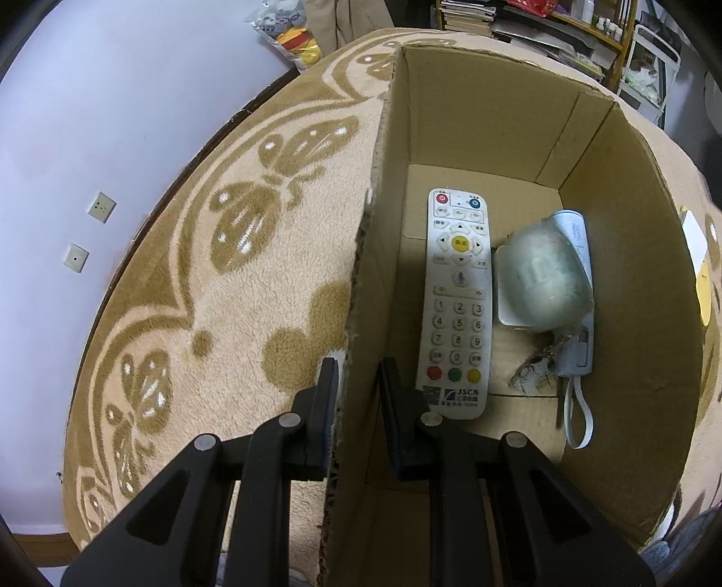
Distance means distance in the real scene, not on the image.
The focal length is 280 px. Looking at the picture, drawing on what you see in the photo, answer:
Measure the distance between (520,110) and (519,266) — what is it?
0.102m

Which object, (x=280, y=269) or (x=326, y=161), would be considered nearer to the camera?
(x=280, y=269)

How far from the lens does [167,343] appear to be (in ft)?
0.685

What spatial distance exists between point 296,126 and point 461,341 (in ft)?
0.895

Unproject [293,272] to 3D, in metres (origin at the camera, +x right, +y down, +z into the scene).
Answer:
(-0.047, -0.017, 0.200)

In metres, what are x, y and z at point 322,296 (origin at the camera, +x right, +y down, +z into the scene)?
(-0.024, 0.001, 0.189)

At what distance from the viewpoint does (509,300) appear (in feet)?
0.434

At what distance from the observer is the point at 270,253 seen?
211mm

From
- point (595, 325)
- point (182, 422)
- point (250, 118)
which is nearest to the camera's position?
point (595, 325)

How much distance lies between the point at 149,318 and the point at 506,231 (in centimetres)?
32.6

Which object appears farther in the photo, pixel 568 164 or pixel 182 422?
pixel 182 422

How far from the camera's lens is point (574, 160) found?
13.9 centimetres

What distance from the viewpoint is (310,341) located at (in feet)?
0.592

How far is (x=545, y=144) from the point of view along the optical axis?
0.139 metres

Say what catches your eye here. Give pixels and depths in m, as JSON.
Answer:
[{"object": "flat white square block", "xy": [505, 316], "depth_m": 0.139}, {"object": "open cardboard box", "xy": [496, 104], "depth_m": 0.123}, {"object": "long white remote control", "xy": [458, 303], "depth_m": 0.150}, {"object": "carpet", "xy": [216, 294], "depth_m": 0.211}]

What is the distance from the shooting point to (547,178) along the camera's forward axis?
0.169 m

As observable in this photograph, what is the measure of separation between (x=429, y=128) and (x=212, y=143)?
3.391 feet

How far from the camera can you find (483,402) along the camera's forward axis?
13.5 centimetres
